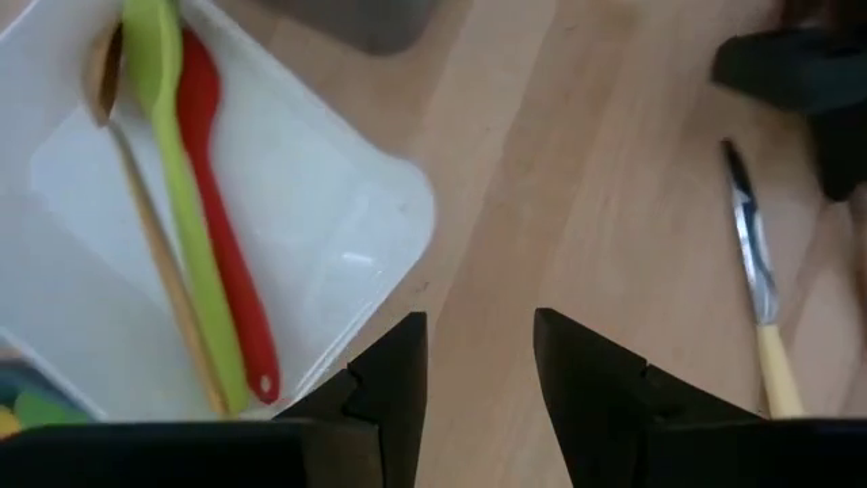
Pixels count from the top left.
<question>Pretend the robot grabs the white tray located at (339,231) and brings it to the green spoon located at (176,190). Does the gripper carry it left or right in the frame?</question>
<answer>left</answer>
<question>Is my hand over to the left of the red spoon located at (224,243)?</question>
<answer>No.</answer>
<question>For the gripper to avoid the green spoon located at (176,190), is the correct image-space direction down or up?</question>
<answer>down</answer>
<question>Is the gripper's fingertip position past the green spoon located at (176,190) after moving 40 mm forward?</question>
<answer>No.</answer>
